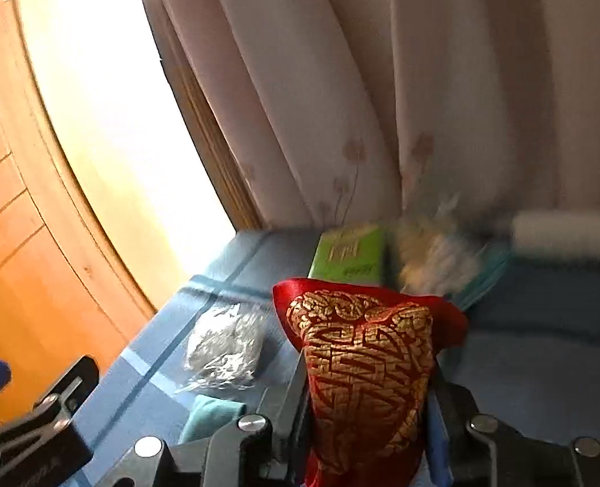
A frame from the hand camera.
In this picture, how far from the camera is the green tissue pack at (346, 252)?
Approx. 245 millimetres.

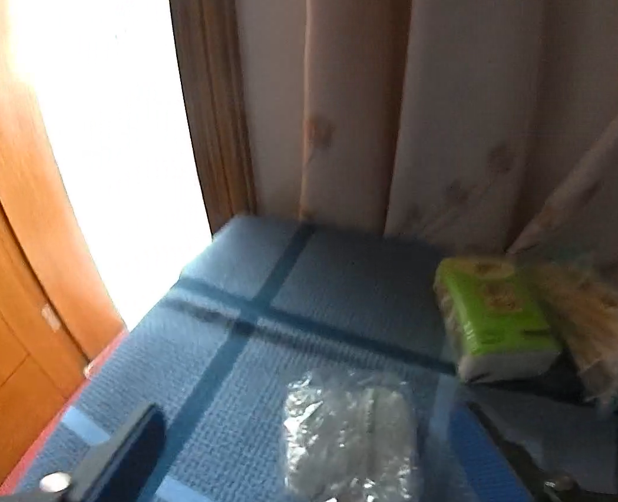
In this picture, how far from the camera is the surface at (331, 148)?
Approx. 210 millimetres.

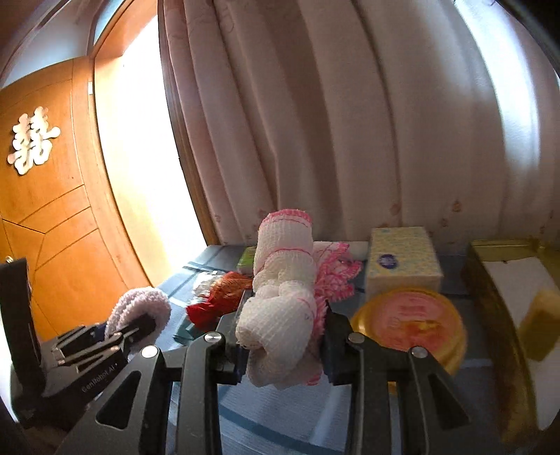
In this picture, how far from the camera is the round yellow tin at (410, 322)?
Approx. 152 millimetres.

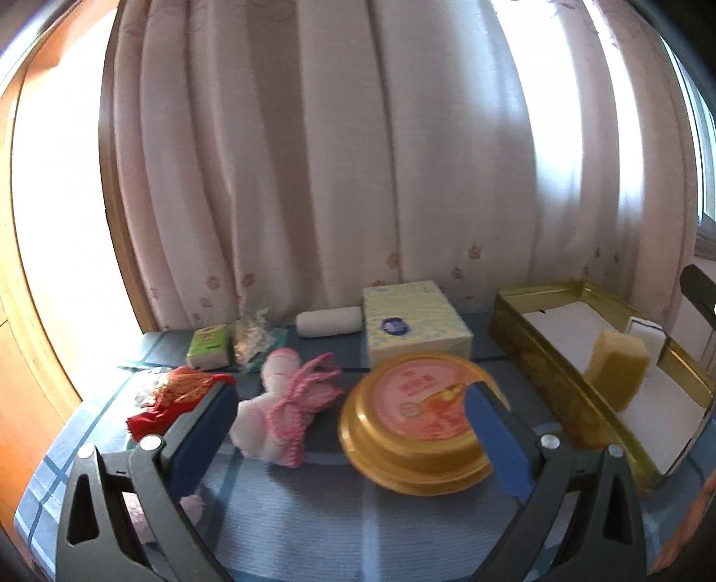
In this picture, how far from the camera is the curtain at (358, 156)?
Approx. 264 millimetres.

